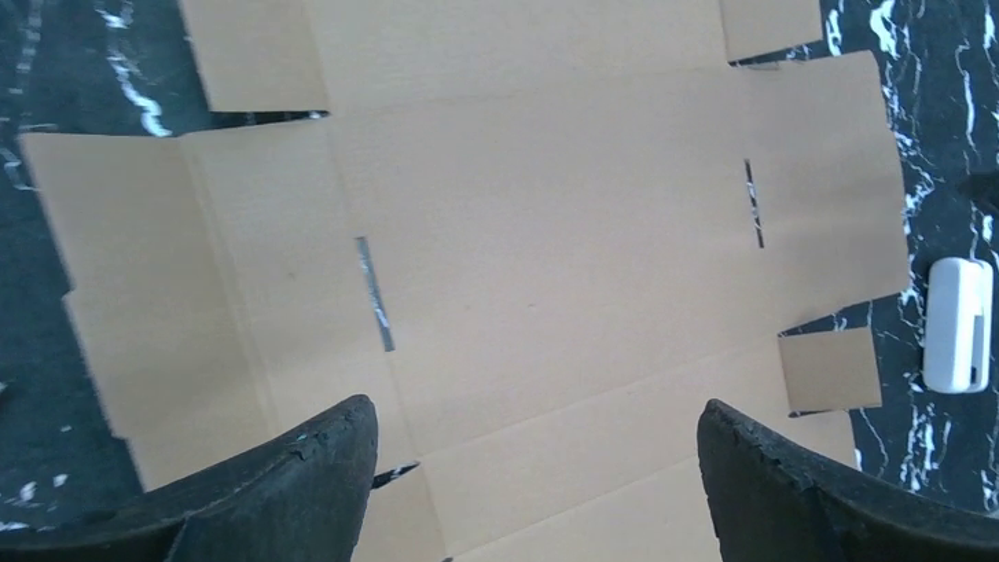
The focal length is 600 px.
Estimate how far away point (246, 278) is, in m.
0.28
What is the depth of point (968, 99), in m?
0.48
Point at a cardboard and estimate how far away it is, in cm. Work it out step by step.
Pixel: (590, 296)
Edges: (77, 331), (787, 327)
Span in pixels = √((787 - 77)² + (331 - 327)²) = 710 px
True span ≈ 40.3 cm
Depth = focal length × true span / span in pixels = 600 × 40.3 / 710 = 34.1 cm
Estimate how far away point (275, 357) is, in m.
0.29
